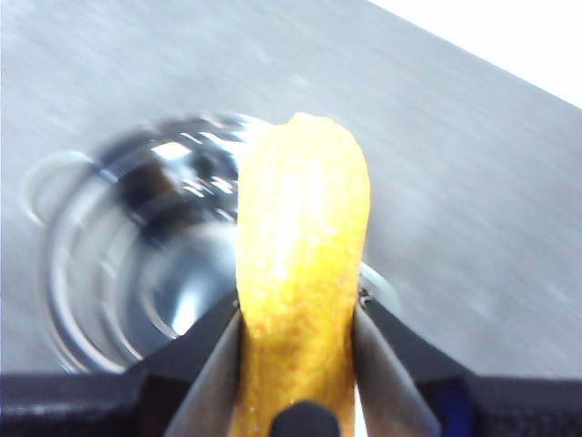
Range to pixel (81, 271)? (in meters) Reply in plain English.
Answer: 0.317 m or so.
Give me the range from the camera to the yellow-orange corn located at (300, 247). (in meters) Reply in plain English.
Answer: Its depth is about 0.101 m.
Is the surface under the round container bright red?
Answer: No, the surface under it is grey.
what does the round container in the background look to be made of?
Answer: It looks like shiny metal, probably stainless steel.
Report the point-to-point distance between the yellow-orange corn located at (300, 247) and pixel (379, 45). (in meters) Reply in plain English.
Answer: I get 0.558 m.
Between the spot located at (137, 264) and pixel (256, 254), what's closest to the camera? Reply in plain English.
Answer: Pixel (256, 254) is the nearer one.
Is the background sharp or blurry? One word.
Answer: Blurry
